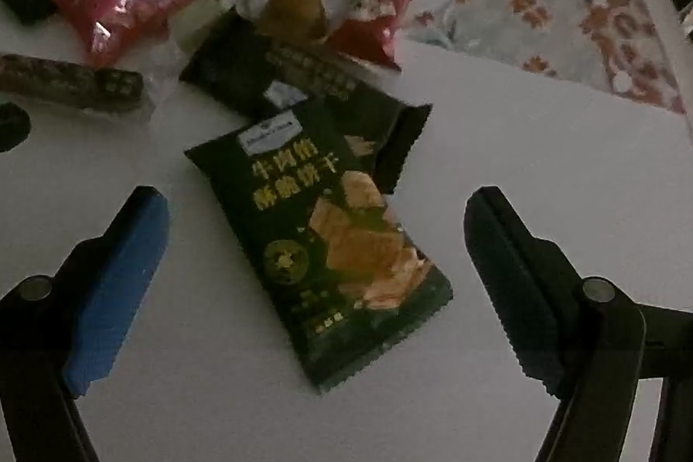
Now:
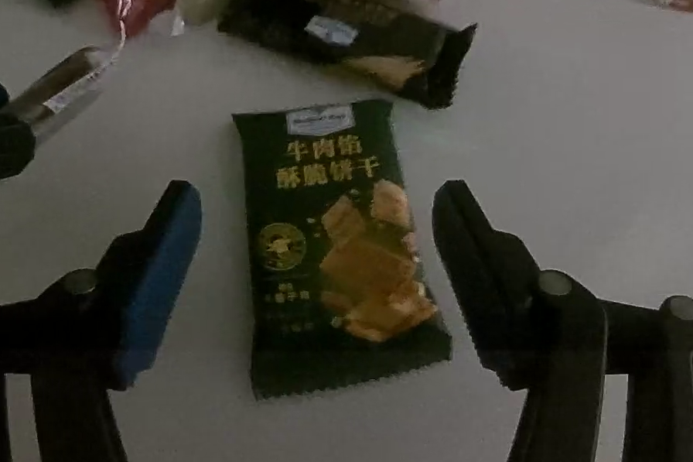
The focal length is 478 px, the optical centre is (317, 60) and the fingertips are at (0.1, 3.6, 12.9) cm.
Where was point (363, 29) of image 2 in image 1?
[321, 100]
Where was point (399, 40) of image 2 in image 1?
[354, 116]
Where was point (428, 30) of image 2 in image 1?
[383, 107]
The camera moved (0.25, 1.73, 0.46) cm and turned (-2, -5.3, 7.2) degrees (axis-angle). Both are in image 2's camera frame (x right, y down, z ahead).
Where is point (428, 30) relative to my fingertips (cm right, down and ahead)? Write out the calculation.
Match in image 1: (383, 107)
Lens distortion: small
Corrected for the turn = (383, 107) rotated by (2, 5.3, -7.2) degrees = (433, 79)
Disparity in y = 79 - 30 = 49 px
Pixels from centre = 79 - 60 = 19 px
Depth = (focal length * move down - pixels from centre * move ahead) / disparity = (478 * 1.73 - 19 * 0.46) / 49 = (826.94 - 8.74) / 49 = 818.2 / 49 = 16.7 cm
Right of the camera = (x - centre x) * depth / focal length = (428 - 317) * 16.7 / 478 = 3.9 cm
Down from the camera = (y - centre y) * depth / focal length = (30 - 60) * 16.7 / 478 = -1.0 cm
Offset = (right, down, depth) - fingertips = (3.9, -1.0, 16.7) - (0.1, 3.6, 12.9) = (3.8, -4.6, 3.8) cm
Would the fingertips close on that exact spot? no
